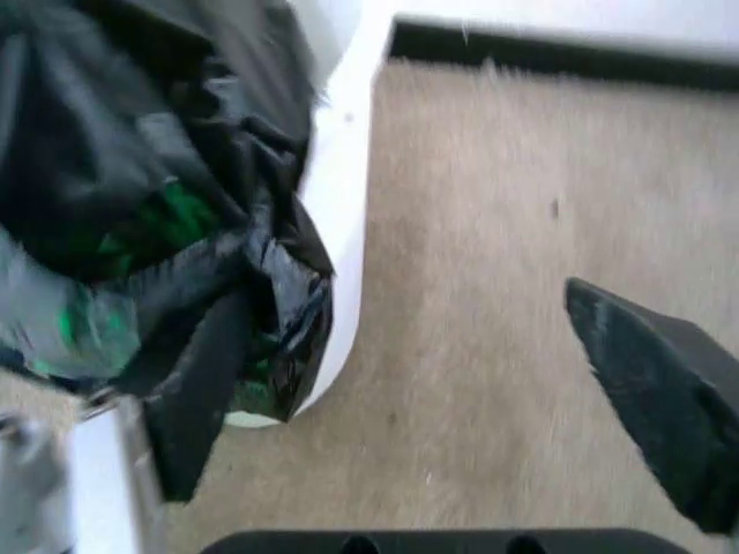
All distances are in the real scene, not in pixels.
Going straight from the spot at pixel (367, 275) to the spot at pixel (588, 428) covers 24.8 cm.
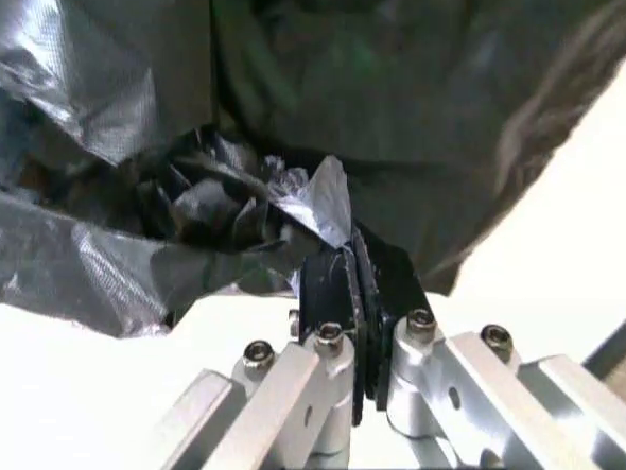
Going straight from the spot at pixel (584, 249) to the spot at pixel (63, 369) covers 59.5 cm.
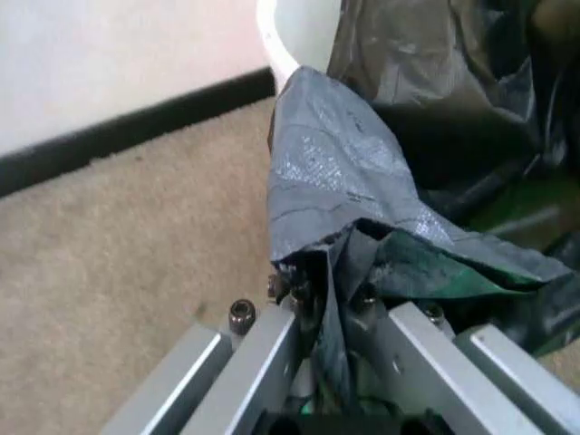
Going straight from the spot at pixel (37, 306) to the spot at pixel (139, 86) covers 29.5 cm.
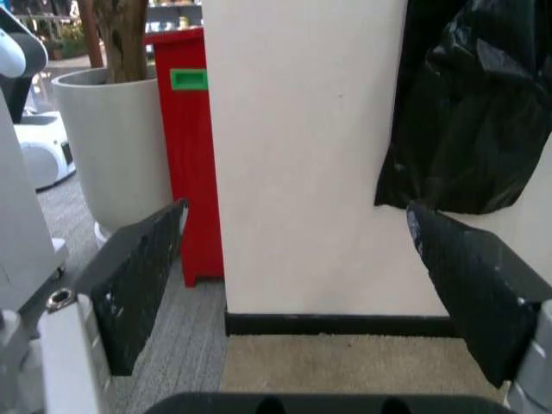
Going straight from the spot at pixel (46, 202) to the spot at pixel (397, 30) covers 166.1 cm.
